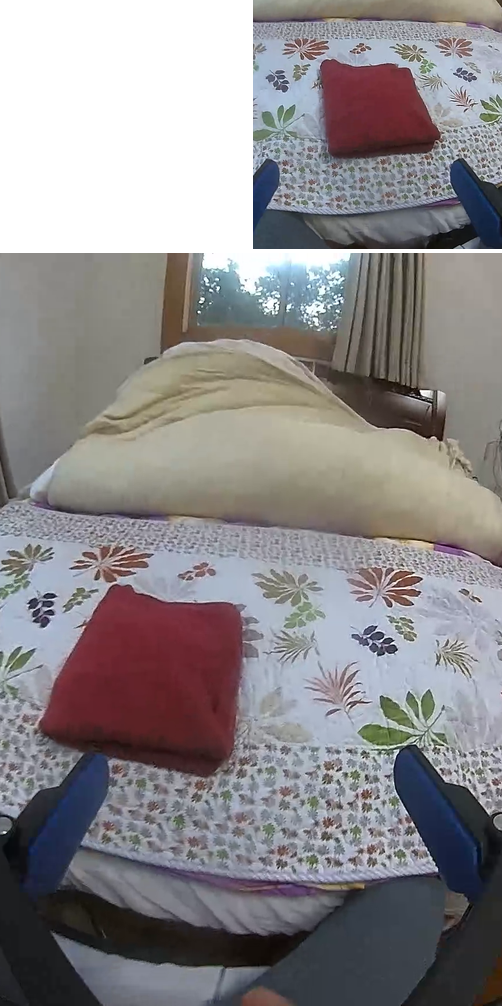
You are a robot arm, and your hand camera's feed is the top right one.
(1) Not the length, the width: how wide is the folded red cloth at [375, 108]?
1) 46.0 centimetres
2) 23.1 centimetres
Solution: 2
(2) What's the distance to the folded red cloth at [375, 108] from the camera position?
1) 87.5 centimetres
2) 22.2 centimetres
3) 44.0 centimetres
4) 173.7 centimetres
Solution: 3
